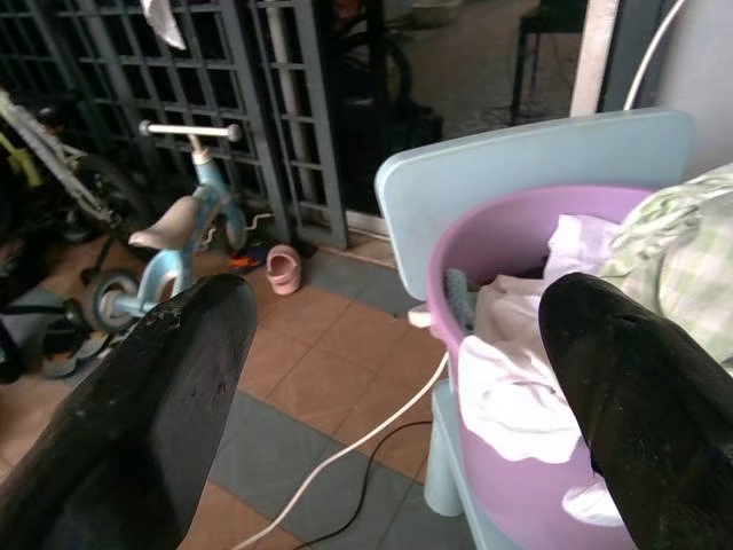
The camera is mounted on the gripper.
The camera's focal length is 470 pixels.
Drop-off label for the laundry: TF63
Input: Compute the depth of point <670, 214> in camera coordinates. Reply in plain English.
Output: From the lens, point <670, 214> is about 15.1 inches away.
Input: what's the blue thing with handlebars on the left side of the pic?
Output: A kid's balance bike.
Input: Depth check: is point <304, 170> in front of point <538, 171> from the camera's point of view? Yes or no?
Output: No
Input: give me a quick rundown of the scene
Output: A purple tub of laundry sits on a light blue plastic chair at the right, with two black gripper fingers in the foreground. A small blue balance bike, another bike and some footwear are on the tiled floor to the left, near a dark metal grille. A white cable and a black cable run across the floor.
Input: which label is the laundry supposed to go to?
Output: TF63
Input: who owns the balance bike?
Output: Can't tell from the photo.
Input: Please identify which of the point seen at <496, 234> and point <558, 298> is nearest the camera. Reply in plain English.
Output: Of the point seen at <496, 234> and point <558, 298>, the shallower in depth is point <558, 298>.
